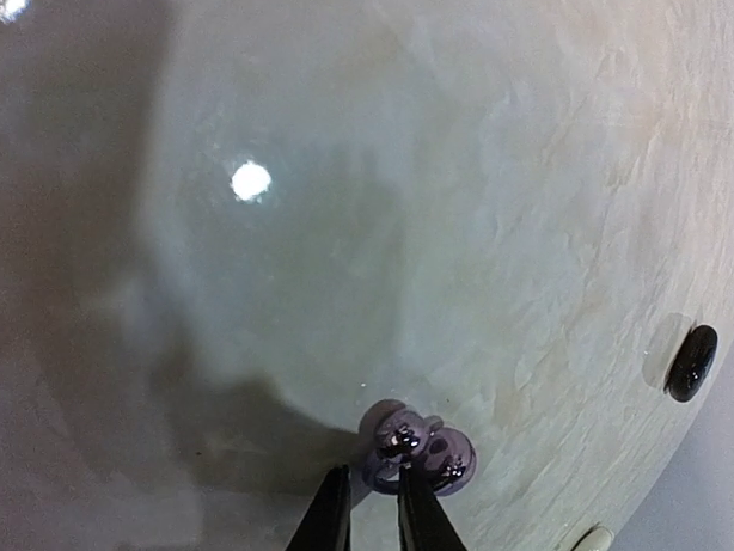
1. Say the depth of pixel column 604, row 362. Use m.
approximately 0.149 m
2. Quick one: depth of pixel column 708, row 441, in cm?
approximately 37.4 cm
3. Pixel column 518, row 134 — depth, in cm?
approximately 8.7 cm
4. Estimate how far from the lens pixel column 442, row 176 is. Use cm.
approximately 8.0 cm
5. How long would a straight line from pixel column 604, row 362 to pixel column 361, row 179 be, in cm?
approximately 13.8 cm
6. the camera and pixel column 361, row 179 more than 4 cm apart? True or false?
true
